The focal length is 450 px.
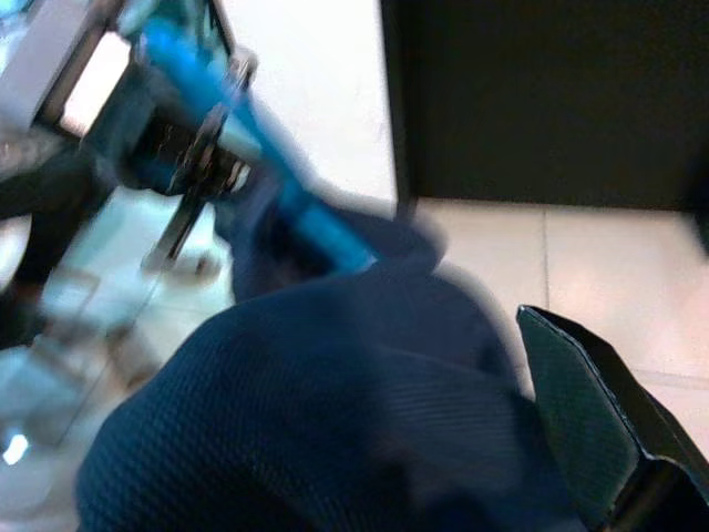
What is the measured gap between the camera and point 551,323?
0.327 feet

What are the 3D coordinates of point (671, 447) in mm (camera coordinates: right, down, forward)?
(48, 29, 68)

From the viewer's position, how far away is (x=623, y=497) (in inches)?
2.72

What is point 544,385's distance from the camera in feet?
0.304

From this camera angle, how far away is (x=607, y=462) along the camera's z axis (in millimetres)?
72

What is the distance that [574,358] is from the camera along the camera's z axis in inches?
3.41

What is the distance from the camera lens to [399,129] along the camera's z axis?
101.0 centimetres

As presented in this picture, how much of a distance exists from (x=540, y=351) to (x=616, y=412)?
0.086ft

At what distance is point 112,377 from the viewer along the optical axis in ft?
3.527

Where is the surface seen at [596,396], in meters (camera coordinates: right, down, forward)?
(0.042, 0.024, 0.078)

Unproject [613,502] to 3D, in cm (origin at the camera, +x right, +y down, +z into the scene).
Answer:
(4.1, 3.9, 7.0)

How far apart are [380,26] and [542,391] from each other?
932 millimetres

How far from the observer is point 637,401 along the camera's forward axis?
0.247 feet

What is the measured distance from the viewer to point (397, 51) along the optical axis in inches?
36.06
